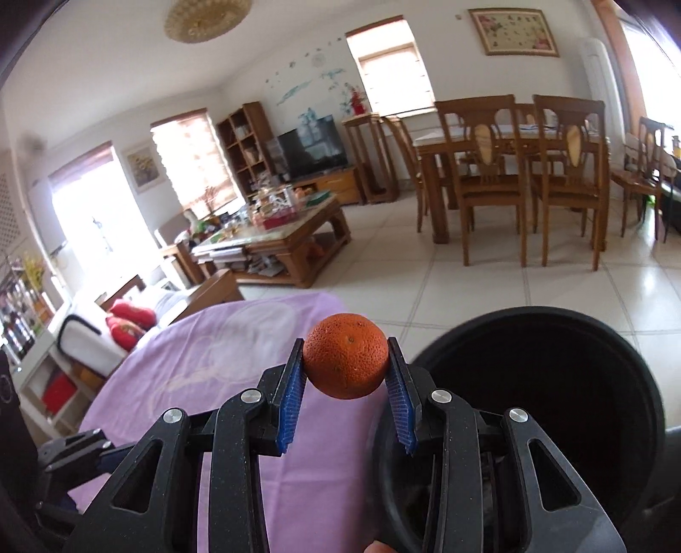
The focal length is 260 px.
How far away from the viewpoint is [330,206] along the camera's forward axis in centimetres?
213.7

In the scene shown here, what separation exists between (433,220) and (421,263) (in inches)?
14.28

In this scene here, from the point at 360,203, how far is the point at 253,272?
170.9 cm

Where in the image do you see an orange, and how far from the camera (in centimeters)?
(346, 362), 10.0 centimeters

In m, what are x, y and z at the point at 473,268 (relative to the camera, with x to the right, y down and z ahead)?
(0.848, -0.107, 1.552)

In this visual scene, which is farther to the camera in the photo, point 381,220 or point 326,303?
point 381,220

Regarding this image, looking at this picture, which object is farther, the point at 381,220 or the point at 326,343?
the point at 381,220

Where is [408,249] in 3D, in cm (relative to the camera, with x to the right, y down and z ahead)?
(52.3, -28.3, 201.0)

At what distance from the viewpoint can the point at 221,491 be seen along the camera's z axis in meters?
0.043

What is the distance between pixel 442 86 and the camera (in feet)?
7.732

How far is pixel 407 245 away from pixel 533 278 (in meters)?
1.032

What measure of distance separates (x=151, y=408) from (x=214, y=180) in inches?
171.04

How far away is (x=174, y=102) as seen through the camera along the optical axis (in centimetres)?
287.6

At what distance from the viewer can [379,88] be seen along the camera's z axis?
2.732 m

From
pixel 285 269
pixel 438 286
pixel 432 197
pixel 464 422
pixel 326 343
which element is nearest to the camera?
pixel 464 422

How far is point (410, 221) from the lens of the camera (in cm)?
240.7

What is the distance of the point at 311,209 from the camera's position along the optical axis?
205.1cm

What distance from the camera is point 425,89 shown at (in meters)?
2.504
